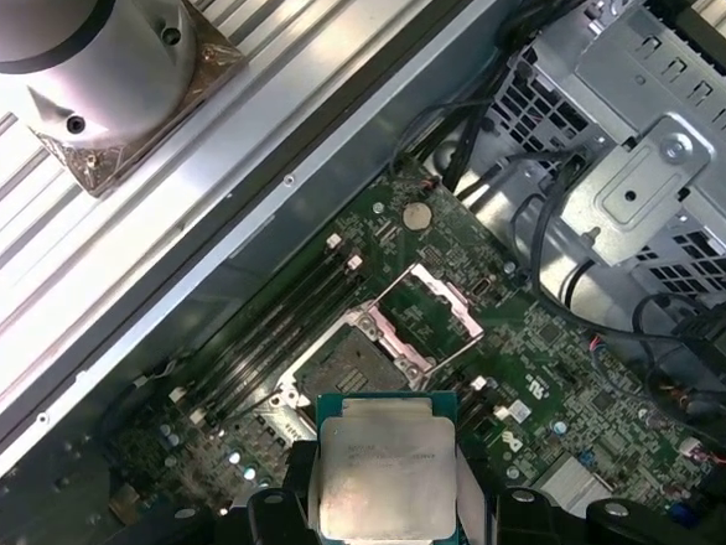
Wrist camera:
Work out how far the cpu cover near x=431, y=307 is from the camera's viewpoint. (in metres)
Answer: ~0.344 metres.
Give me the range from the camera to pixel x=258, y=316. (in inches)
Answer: ~13.5 inches.
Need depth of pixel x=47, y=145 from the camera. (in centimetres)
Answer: ~36.8 centimetres.
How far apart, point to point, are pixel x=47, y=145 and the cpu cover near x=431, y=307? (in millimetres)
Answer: ~313 millimetres.
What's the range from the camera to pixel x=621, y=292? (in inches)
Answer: ~14.0 inches.
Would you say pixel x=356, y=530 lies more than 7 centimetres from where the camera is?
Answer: Yes.
